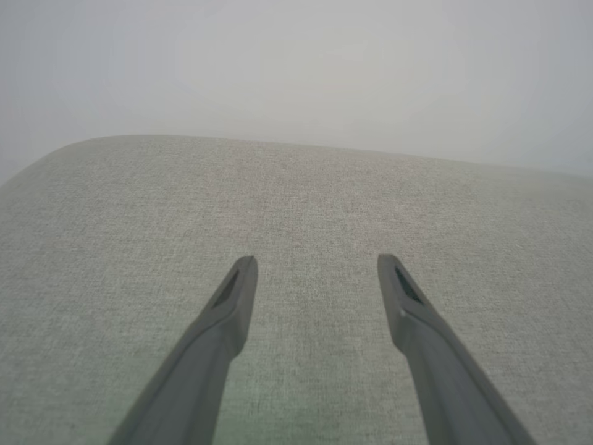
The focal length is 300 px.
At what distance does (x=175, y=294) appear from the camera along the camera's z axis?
0.183 metres

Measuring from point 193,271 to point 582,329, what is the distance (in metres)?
0.248

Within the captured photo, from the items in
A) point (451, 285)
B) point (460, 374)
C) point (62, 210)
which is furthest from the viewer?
point (62, 210)

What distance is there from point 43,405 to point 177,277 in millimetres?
86

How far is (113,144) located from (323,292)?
11.94 inches

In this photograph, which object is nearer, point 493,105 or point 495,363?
point 495,363

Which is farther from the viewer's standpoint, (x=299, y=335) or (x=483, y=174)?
(x=483, y=174)

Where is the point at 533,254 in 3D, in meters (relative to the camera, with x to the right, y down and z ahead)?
(0.184, 0.024, 0.215)

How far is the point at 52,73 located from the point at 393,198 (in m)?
0.583

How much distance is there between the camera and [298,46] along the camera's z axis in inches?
18.58

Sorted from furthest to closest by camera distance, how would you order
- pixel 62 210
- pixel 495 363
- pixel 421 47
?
pixel 421 47 > pixel 62 210 > pixel 495 363

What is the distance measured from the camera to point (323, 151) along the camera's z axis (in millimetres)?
353

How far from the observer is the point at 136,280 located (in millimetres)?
192

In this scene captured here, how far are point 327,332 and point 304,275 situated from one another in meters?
0.042

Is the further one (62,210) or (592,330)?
(62,210)

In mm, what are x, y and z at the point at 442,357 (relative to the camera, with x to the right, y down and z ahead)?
(33, 30, 63)

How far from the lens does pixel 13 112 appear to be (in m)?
0.557

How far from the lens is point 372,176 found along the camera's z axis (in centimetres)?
30.3

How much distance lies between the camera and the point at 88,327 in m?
0.168

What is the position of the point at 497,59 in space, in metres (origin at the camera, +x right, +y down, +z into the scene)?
(0.325, -0.265, 0.462)

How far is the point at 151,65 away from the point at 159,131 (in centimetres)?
11.0

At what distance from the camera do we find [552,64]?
0.459 metres

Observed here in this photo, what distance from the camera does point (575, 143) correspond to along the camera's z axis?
1.763ft
